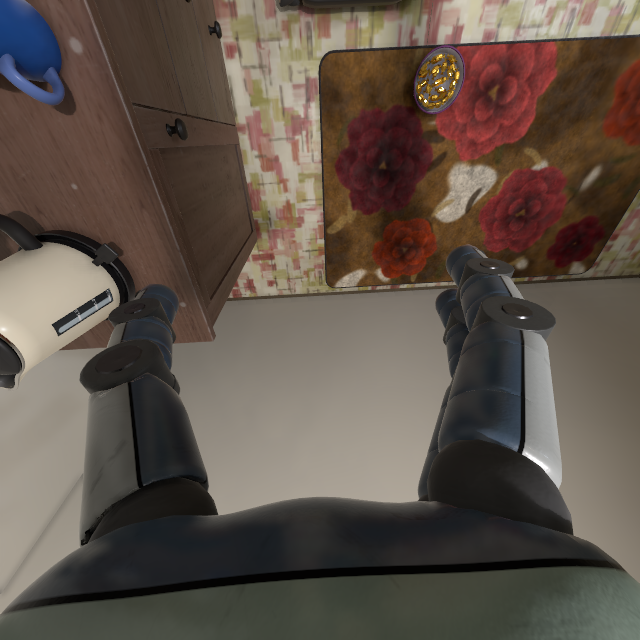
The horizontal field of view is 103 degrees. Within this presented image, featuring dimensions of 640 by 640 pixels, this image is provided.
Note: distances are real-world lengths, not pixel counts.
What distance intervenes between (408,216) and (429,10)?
654mm

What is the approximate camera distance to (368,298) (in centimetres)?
140.9

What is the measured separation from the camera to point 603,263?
140.7 cm

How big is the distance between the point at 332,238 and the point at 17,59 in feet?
3.497

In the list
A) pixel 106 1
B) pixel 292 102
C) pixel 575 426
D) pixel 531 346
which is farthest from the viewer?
pixel 292 102

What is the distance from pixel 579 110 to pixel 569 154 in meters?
0.153

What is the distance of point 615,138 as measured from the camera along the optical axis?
3.489 ft

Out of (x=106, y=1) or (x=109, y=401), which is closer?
(x=109, y=401)

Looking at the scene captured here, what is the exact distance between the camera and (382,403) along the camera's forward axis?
0.849 m

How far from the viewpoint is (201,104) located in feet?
2.091

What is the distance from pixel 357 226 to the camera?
123.1 centimetres

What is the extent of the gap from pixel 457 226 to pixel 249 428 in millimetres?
1292

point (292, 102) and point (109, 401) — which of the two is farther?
point (292, 102)

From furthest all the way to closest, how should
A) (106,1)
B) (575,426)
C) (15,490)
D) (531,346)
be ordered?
1. (575,426)
2. (15,490)
3. (106,1)
4. (531,346)

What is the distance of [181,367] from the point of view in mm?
1030

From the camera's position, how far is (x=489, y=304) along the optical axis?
74 millimetres

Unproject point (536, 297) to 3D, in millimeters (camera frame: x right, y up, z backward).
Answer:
(1150, 120, -1342)

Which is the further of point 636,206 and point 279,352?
point 636,206

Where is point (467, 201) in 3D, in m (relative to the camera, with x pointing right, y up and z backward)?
(0.692, 0.556, -1.185)

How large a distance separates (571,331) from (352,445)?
44.01 inches

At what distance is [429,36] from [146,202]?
1130 mm

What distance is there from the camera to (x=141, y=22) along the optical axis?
417mm

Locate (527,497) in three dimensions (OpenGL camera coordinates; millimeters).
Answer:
(29, -24, -35)
